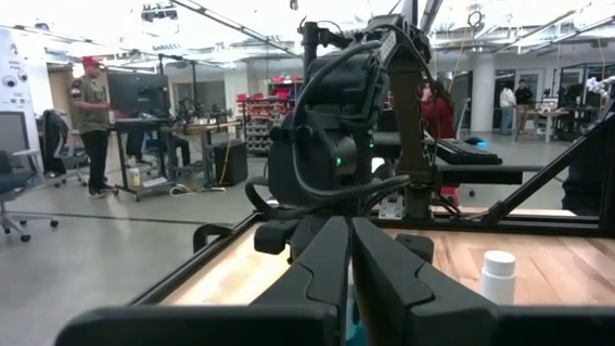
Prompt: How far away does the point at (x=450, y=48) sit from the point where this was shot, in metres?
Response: 4.44

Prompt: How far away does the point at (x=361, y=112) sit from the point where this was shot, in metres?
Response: 0.30

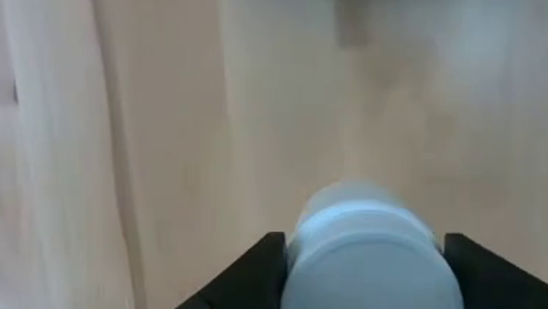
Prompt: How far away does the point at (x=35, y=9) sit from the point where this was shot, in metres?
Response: 0.20

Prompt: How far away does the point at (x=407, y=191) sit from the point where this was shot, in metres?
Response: 0.18

